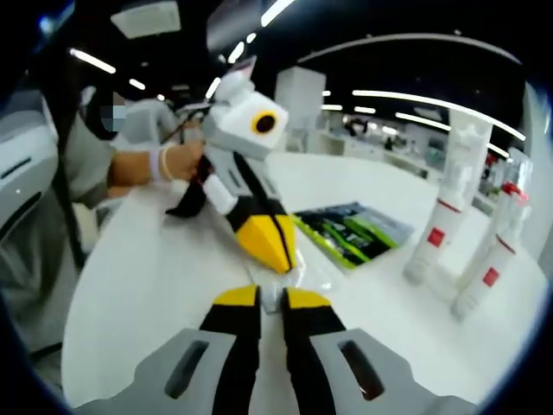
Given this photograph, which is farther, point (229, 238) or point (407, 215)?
point (407, 215)

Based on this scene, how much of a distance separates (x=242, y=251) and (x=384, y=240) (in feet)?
0.537

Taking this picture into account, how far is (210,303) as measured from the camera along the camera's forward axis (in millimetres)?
109

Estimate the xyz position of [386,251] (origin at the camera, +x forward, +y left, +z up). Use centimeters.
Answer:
(17.3, -12.5, -4.8)

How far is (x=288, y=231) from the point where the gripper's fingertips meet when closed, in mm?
45

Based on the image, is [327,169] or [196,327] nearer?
[196,327]

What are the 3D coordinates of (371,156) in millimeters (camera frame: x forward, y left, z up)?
(2421, -1458, 761)

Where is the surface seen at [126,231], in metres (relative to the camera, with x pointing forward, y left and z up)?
(0.159, 0.168, -0.027)

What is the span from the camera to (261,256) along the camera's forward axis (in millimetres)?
141

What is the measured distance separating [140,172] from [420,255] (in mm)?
420

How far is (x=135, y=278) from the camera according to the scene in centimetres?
11.0

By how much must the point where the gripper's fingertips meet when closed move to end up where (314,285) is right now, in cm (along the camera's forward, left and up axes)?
(0.5, -2.0, -0.6)

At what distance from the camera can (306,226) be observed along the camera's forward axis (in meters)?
0.207

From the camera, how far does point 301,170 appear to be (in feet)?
1.478

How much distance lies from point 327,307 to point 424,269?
0.386 feet

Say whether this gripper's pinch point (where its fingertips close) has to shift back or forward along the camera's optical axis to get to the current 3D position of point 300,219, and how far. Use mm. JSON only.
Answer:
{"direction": "forward", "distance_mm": 98}

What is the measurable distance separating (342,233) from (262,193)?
0.345 ft

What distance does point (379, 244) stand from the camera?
0.184 metres

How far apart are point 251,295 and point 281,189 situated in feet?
0.766

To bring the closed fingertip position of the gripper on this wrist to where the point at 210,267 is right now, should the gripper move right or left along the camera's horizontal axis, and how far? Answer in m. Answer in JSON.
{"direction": "left", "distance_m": 0.063}

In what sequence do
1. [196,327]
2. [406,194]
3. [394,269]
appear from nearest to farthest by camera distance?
[196,327]
[394,269]
[406,194]

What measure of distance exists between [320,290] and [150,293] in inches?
5.12

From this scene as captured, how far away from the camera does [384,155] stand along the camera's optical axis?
2256 millimetres

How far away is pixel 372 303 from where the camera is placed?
11.5 cm

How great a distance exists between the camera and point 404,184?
0.506 metres

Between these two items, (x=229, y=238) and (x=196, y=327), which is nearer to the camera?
(x=196, y=327)

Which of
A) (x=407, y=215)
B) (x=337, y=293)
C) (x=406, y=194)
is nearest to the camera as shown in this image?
(x=337, y=293)
